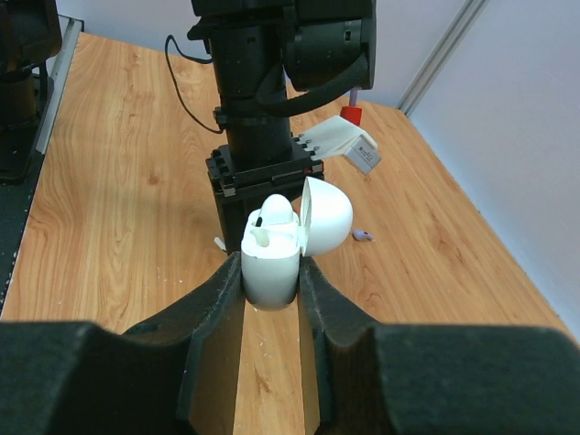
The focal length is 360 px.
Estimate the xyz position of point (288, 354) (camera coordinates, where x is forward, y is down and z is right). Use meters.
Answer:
(0.344, 0.133, -0.002)

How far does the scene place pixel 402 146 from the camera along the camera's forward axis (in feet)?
2.477

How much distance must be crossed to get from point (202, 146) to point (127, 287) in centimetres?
24.4

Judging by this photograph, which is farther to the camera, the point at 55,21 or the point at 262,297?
the point at 55,21

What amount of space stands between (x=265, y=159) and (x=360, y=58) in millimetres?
110

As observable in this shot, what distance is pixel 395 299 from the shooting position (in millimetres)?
447

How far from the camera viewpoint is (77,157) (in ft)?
1.342

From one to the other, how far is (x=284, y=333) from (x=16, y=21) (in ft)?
1.238

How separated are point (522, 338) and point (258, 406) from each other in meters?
0.311

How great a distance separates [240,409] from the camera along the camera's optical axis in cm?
29.5

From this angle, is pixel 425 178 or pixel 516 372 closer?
pixel 516 372

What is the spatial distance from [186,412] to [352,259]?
414mm

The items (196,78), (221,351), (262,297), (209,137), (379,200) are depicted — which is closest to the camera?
(221,351)

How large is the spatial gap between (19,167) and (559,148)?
2.531ft

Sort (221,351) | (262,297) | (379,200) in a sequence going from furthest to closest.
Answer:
(379,200) → (262,297) → (221,351)

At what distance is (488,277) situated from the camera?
555 mm

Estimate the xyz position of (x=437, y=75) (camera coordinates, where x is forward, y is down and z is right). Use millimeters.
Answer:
(837, -336, 349)

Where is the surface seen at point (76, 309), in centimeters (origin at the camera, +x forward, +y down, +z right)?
(29.8, 7.8, -18.1)

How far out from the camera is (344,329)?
0.075m

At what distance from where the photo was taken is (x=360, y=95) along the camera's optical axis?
867 millimetres

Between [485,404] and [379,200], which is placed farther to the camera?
[379,200]

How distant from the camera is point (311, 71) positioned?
0.253 m

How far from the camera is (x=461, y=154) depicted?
767 mm
